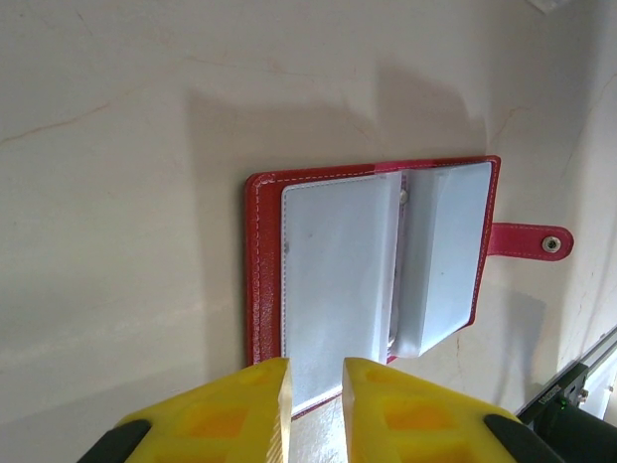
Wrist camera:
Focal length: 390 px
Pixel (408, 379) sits 8 cm from the camera.
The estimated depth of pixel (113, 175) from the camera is 10 cm.
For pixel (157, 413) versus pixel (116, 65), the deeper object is pixel (116, 65).
